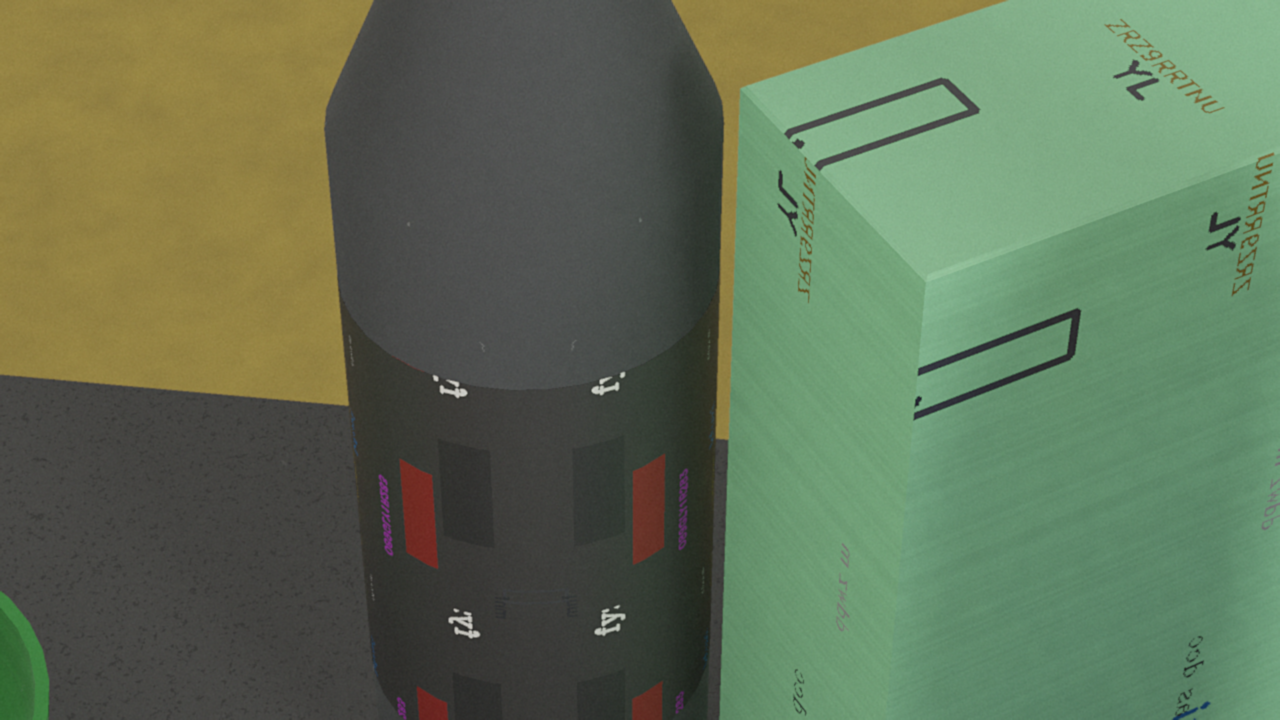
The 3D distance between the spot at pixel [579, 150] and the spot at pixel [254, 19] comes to 79.4 inches.
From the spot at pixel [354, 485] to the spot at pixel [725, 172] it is 63.2 inches.
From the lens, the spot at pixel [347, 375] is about 22.3 inches away.
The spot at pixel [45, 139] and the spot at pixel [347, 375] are 72.5 inches apart.
